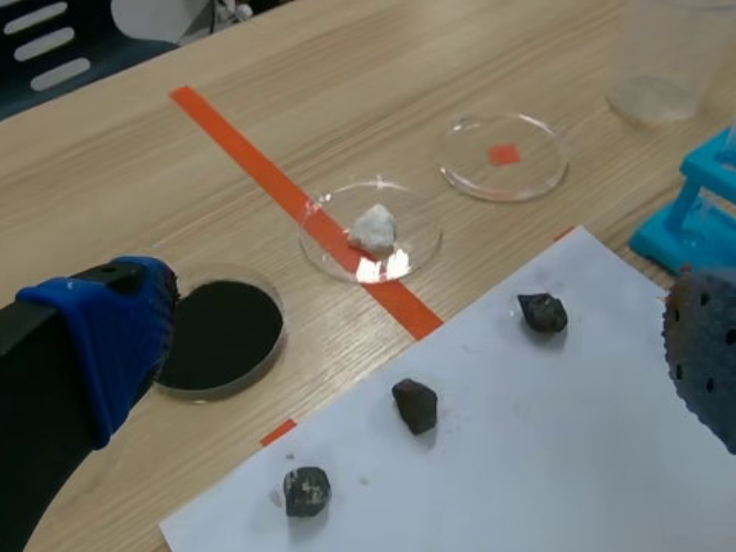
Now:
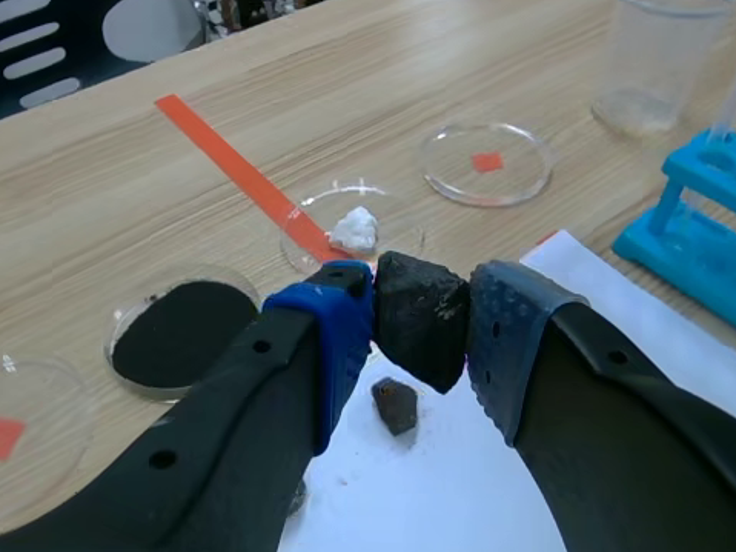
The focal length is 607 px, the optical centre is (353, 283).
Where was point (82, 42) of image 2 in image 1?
[90, 21]
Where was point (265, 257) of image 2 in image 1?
[284, 255]
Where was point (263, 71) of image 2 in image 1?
[277, 60]
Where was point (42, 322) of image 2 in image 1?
hidden
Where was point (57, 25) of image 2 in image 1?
[65, 5]
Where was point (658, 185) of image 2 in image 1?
[675, 180]
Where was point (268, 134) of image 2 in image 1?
[283, 127]
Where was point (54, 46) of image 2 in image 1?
[63, 27]
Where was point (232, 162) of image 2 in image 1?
[249, 156]
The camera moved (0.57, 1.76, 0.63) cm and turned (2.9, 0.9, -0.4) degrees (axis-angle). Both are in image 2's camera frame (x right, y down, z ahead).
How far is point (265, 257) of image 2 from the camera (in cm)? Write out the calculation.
In image 1: (284, 255)
Lens distortion: small
Corrected for the turn = (284, 255) rotated by (-2.9, -0.9, 0.4) degrees = (274, 285)
Disparity in y = 285 - 257 = 28 px
Pixels from centre = 285 - 283 = 2 px
Depth = (focal length * move down - pixels from centre * move ahead) / disparity = (607 * 1.76 - 2 * 0.63) / 28 = (1068.32 - 1.26) / 28 = 1067.06 / 28 = 38.1 cm
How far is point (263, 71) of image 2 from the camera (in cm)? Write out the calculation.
In image 1: (277, 60)
Lens distortion: small
Corrected for the turn = (277, 60) rotated by (-2.9, -0.9, 0.4) degrees = (270, 93)
Disparity in y = 93 - 71 = 22 px
Pixels from centre = 93 - 283 = -190 px
Depth = (focal length * move down - pixels from centre * move ahead) / disparity = (607 * 1.76 - (-190) * 0.63) / 22 = (1068.32 - (-119.7)) / 22 = 1188.02 / 22 = 54.0 cm
